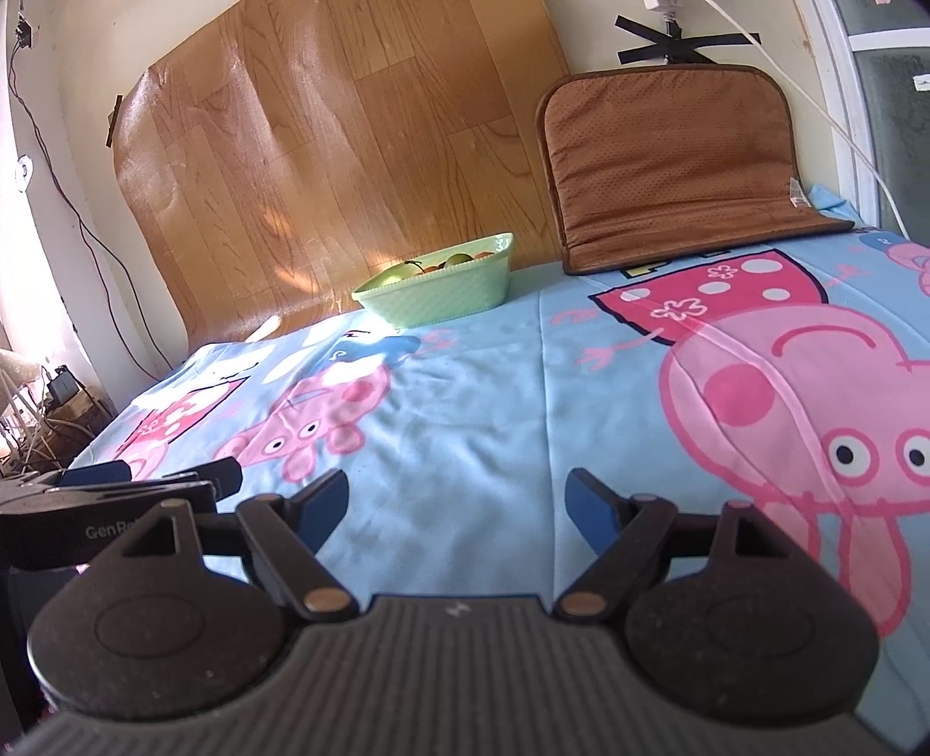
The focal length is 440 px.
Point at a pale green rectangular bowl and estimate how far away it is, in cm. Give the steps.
Position in the image: (436, 285)
Edge pixels: (364, 308), (510, 266)
Size in the image = sqrt((510 - 364)^2 + (308 - 266)^2) = 152 px
True size: about 15.4 cm
Distance = focal length * true size / size in the image = 440 * 15.4 / 152 = 44.6 cm
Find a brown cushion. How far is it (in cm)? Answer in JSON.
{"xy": [674, 169], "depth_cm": 47.1}
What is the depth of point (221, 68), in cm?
47.4
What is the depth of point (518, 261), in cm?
58.6
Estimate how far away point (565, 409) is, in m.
0.234
